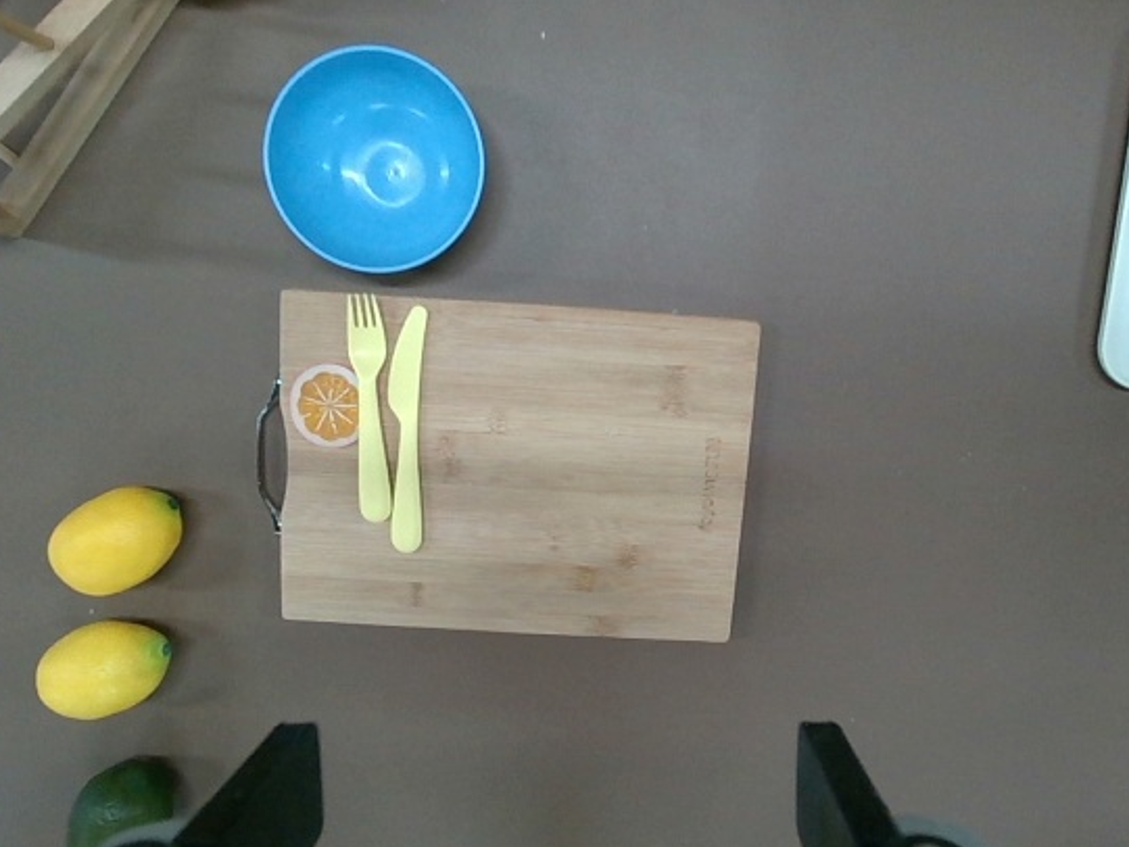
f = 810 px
1. For a two-finger grasp, how wide is the orange seen at 324,399? Tell me briefly.
1.8 inches
2. Estimate depth: the orange seen at 324,399. Tell me briefly.
Roughly 21.9 inches.
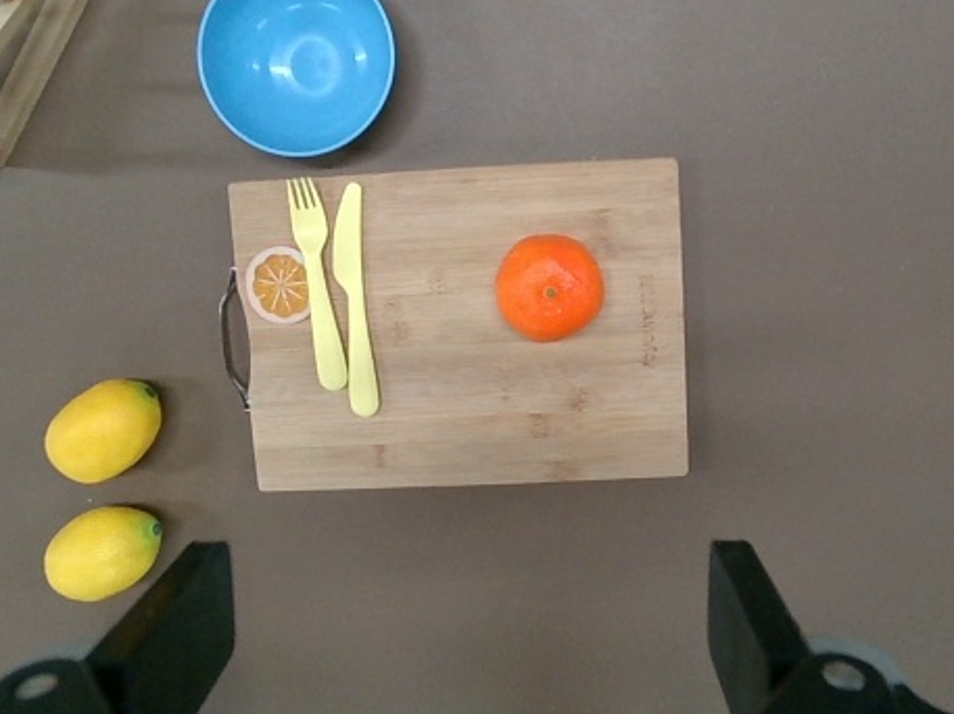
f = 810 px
3. Estimate depth: the orange seen at 547,280. Tell me briefly.
Roughly 21.0 inches.
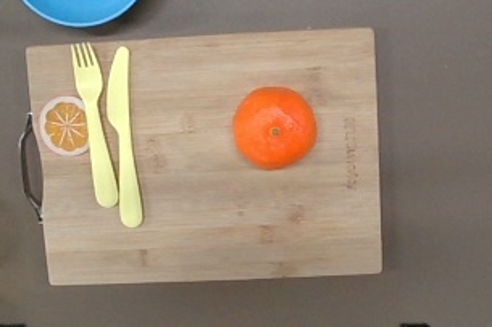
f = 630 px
4. Estimate depth: the orange seen at 273,123. Tell me briefly.
Roughly 21.0 inches.
